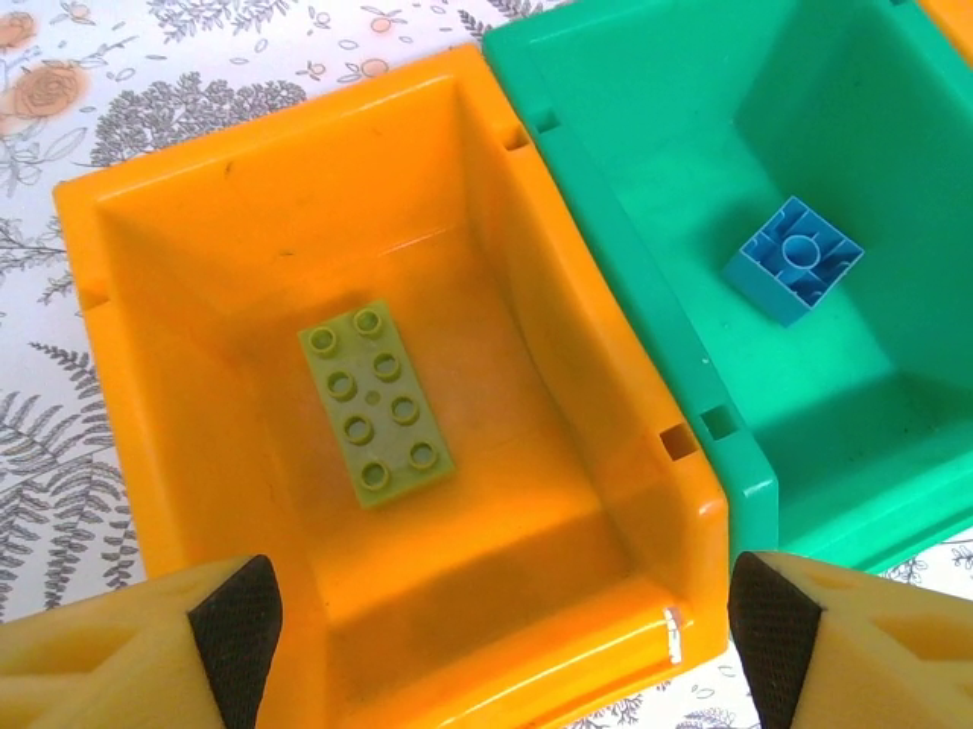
Prompt: Drawing a vertical line through the lime green lego at (377, 400), how many of the blue lego at (794, 258) and the lime green lego at (377, 400) lie strictly to its left in the picture: none or one?
Response: none

Prompt: To move the view from the lime green lego at (377, 400) over to the blue lego at (794, 258), should the camera pan left or right?
Response: right

